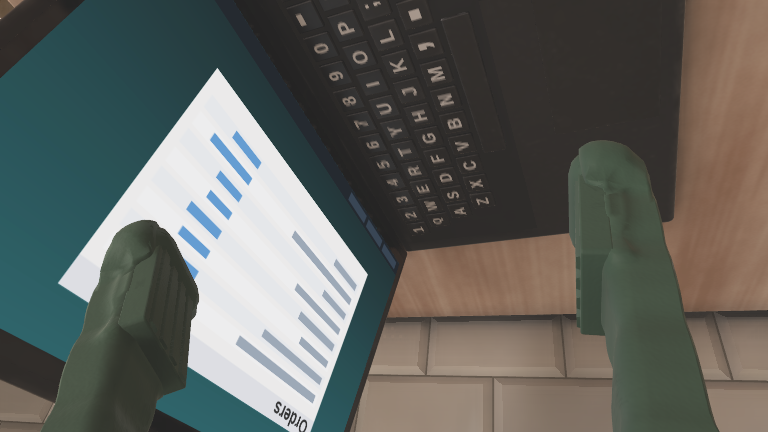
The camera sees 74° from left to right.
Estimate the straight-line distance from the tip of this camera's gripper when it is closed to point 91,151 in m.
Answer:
0.14

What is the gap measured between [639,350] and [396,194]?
0.34 meters

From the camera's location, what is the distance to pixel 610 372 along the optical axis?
1.707ft

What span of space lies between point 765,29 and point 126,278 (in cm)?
34.2

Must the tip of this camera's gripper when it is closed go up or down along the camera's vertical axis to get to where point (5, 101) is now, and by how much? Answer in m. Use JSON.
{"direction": "up", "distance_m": 0.043}

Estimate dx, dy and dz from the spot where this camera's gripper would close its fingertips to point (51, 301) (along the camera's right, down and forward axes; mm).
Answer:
(-123, 29, 58)

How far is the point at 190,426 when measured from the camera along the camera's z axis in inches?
9.96

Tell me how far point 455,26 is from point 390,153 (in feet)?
0.37

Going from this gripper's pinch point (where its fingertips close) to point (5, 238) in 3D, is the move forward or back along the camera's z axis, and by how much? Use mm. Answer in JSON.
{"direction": "forward", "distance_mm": 44}

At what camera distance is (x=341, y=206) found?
0.37 metres

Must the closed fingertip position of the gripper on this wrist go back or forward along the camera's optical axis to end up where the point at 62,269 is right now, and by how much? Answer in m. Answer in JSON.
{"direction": "forward", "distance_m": 0.062}

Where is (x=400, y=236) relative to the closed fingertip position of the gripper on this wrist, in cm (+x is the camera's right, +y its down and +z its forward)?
(1.8, 1.5, 32.2)

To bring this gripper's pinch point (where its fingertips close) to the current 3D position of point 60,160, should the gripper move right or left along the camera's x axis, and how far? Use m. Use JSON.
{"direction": "left", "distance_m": 0.121}

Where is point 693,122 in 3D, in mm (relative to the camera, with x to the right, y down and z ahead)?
(206, -62, 340)

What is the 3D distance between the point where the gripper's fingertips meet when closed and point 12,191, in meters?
0.14

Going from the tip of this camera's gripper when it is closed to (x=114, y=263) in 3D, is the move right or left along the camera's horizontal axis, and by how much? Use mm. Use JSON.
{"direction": "left", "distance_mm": 61}

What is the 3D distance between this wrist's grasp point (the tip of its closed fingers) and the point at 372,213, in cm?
27.9

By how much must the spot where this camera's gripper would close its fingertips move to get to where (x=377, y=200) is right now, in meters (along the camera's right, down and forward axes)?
(-0.002, -0.016, 0.287)

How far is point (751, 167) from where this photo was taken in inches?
14.31

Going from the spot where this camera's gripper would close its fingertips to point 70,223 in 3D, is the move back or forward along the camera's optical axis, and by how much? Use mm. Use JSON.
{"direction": "forward", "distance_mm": 64}
